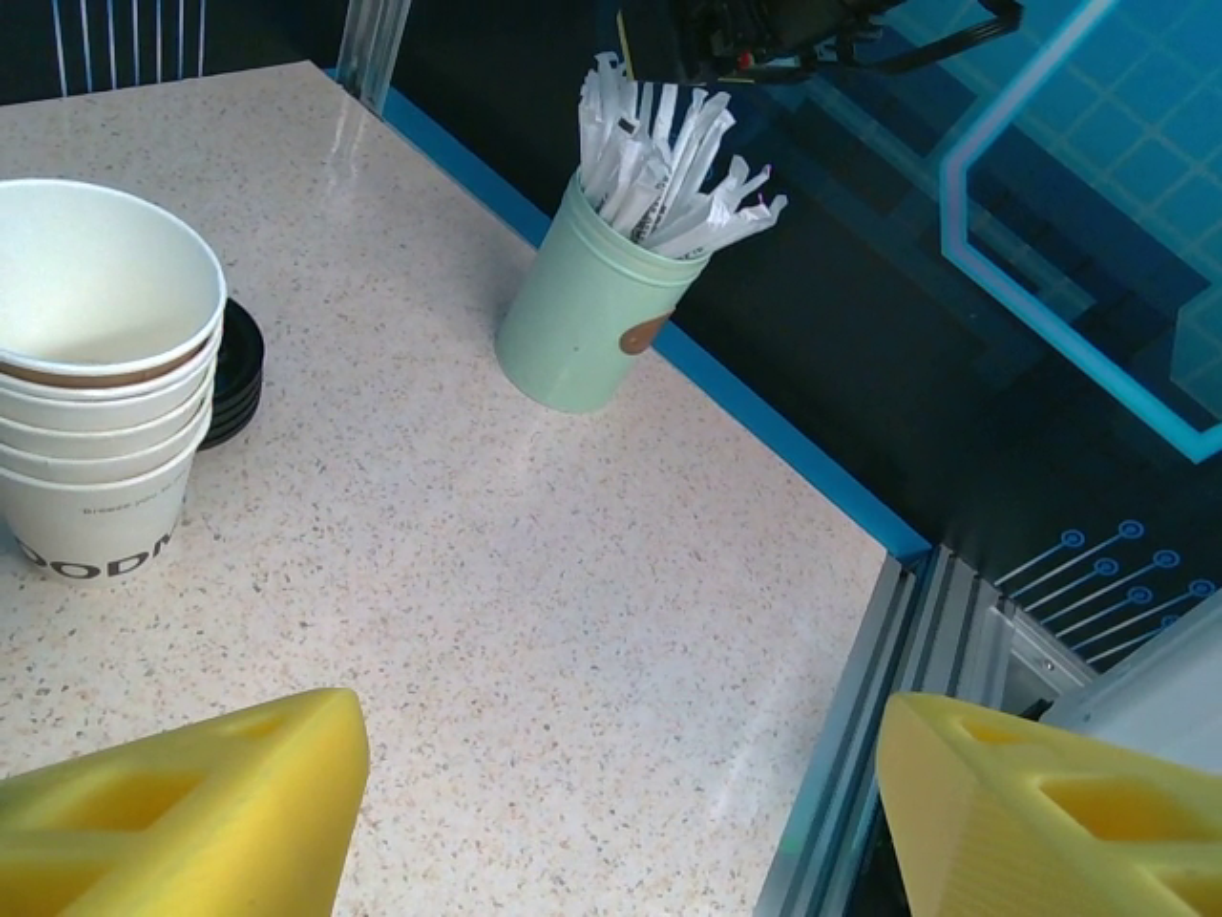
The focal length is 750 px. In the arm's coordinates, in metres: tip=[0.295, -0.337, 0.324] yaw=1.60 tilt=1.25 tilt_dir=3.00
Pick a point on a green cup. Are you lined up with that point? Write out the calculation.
Green cup: at (571, 316)
Where the gripper would land if lowered vertically: below the image
Gap right in the image ≈ 0.068 m
Gap up in the image ≈ 0.375 m
Image right, in the arm's axes = (cos(yaw), sin(yaw)) = (cos(1.60), sin(1.60)) = (-0.029, 1.000)
Image up, in the arm's axes = (-sin(yaw), cos(yaw)) = (-1.000, -0.029)
Move = gap right × image right + gap up × image up = 0.068 × (-0.029, 1.000) + 0.375 × (-1.000, -0.029) = (-0.377, 0.057) m
Goal = tip + move = (0.295, -0.337) + (-0.377, 0.057) = (-0.082, -0.280) m
Distance to move = √((-0.377)² + 0.057²) = 0.381 m
Lined up (within 0.02 m)? 0.381 ≥ 0.02, so no
